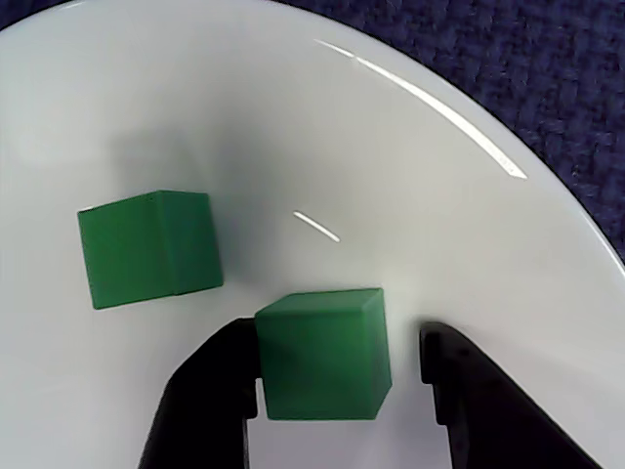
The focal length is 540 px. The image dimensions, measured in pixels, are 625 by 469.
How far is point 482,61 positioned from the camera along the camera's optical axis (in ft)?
0.360

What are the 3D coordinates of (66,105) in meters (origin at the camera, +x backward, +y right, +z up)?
(-0.109, -0.069, 0.031)

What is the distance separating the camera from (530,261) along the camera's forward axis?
0.340ft

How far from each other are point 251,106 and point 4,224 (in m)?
0.081

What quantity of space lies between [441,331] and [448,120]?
4.3 cm

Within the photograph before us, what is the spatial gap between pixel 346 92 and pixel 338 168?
16mm

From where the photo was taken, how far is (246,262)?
0.116 meters

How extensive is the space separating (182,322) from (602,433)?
10.0 centimetres

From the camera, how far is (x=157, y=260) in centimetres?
9.7

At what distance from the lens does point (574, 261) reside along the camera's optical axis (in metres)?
0.102

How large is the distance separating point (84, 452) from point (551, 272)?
132 mm

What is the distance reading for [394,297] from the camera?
0.110 m

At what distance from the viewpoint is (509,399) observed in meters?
0.077

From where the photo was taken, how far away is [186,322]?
0.387 feet

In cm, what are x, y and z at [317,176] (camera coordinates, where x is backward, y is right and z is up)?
(-11.2, -0.7, 1.1)

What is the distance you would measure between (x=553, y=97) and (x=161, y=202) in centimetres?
8.5

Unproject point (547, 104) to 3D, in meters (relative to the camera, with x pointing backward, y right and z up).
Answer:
(-0.107, 0.043, 0.028)

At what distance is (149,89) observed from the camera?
11.0cm
